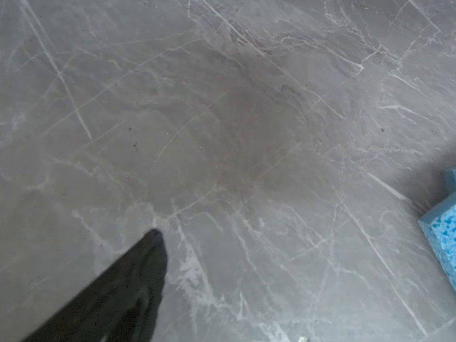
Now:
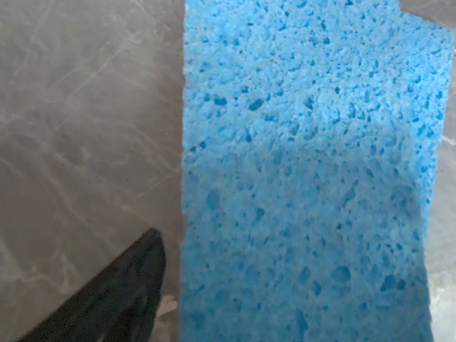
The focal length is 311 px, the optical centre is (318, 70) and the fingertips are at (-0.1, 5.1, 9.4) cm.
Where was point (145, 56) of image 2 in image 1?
[304, 160]
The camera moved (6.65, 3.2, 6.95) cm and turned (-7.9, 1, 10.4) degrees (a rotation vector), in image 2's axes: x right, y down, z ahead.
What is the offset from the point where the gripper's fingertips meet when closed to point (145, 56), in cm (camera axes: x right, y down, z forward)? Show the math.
In image 1: (304, 160)
Lens distortion: small
With the camera's turn undone = (304, 160) rotated by (7.9, -1, -10.4) degrees = (311, 117)
Shift in x = 311 - 145 = 166 px
Pixels from centre = 311 - 318 = -7 px
Depth = (focal length * move right - pixels from centre * move ahead) / shift = (311 * 6.65 - (-7) * 6.95) / 166 = (2068.15 - (-48.65)) / 166 = 2116.8 / 166 = 12.8 cm
Right of the camera = (x - centre x) * depth / focal length = (145 - 318) * 12.8 / 311 = -7.1 cm
Down from the camera = (y - centre y) * depth / focal length = (56 - 70) * 12.8 / 311 = -0.6 cm
From the fingertips = (right, down, depth) - fingertips = (-7.1, -0.6, 12.8) - (-0.1, 5.1, 9.4) = (-7.0, -5.7, 3.4) cm
Between the fingers? no
